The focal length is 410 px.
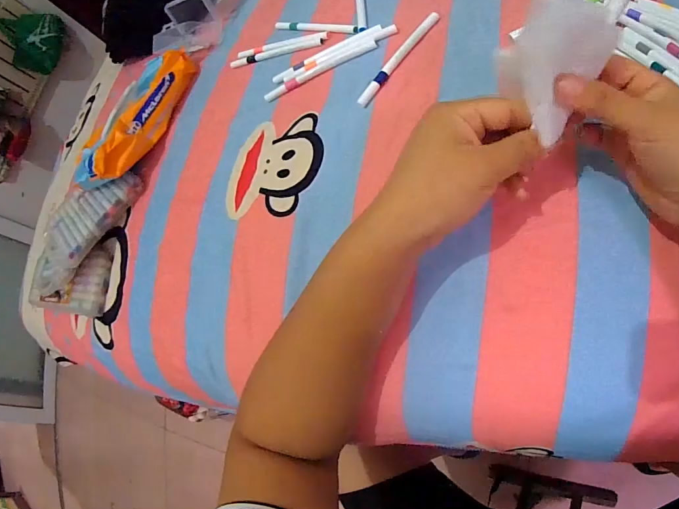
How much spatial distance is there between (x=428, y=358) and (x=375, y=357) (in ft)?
0.124

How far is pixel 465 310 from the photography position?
0.882ft

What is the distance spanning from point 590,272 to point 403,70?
9.84 inches

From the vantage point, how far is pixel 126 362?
449mm

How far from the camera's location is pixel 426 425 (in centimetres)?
28.3

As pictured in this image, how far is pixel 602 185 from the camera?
0.237 metres

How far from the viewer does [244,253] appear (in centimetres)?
36.6

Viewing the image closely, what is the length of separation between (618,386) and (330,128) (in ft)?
1.065

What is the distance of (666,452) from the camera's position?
0.196 metres

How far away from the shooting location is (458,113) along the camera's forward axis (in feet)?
0.705

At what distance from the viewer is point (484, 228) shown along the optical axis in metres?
0.274

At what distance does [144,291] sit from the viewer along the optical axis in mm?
427

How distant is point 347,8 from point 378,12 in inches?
1.69

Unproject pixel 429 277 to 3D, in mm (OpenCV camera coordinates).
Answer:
(65, 17, 287)

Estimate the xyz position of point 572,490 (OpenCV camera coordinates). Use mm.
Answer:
(469, 499, 639)

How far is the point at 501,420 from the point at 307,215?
228mm

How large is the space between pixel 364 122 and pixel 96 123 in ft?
1.936

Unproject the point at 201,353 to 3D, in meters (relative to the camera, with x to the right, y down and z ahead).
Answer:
(-0.141, 0.093, 0.380)
